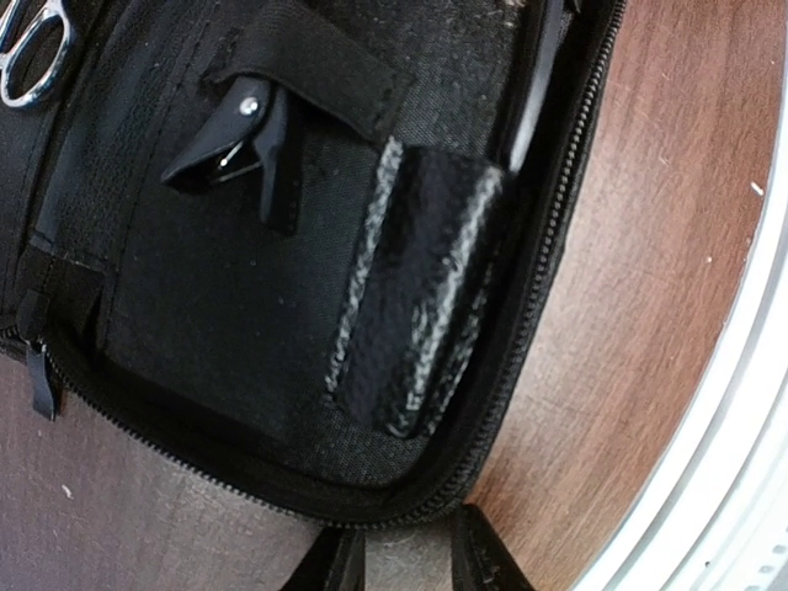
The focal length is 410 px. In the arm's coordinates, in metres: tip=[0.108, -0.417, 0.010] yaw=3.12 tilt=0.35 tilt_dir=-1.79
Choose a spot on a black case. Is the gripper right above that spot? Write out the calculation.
Black case: pixel (291, 282)
Spot straight below the gripper: (408, 517)
Error right in the picture ~ -0.024 m
Error up in the picture ~ 0.058 m
Picture right, in the arm's axes = (cos(yaw), sin(yaw)) = (cos(3.12), sin(3.12)) = (-1.000, 0.022)
Picture up, in the arm's axes = (-sin(yaw), cos(yaw)) = (-0.022, -1.000)
Move = error right * picture right + error up * picture up = -0.024 * (-1.000, 0.022) + 0.058 * (-0.022, -1.000) = (0.023, -0.059) m
New position = tip + move = (0.108, -0.417) + (0.023, -0.059) = (0.131, -0.476) m
Length of the move = sqrt(0.023**2 + (-0.059)**2) = 0.063 m
Lined up (within 0.02 m)? 0.063 >= 0.02, so no
